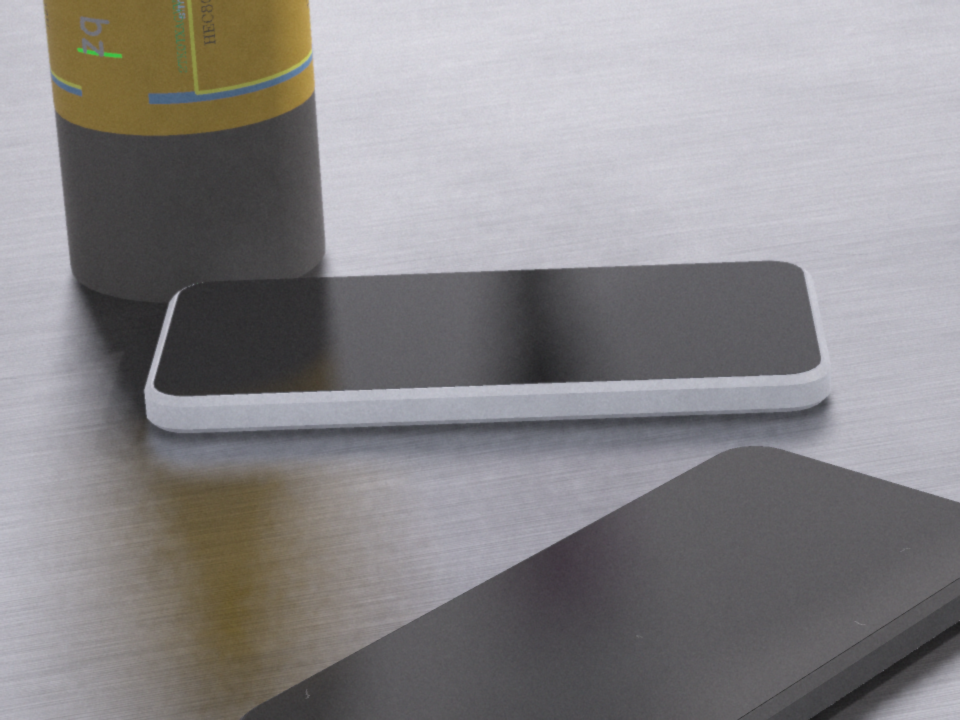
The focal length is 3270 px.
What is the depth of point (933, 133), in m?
0.825
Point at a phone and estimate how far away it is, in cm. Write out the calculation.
Pixel: (489, 347)
Edge pixels: (154, 358), (824, 334)
Span in pixels = √((824 - 154)² + (358 - 334)²) = 670 px
Real span ≈ 14.1 cm
Depth = focal length × real span / span in pixels = 3270 × 14.1 / 670 = 68.8 cm
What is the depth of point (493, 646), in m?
0.562
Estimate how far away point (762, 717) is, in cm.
53.7
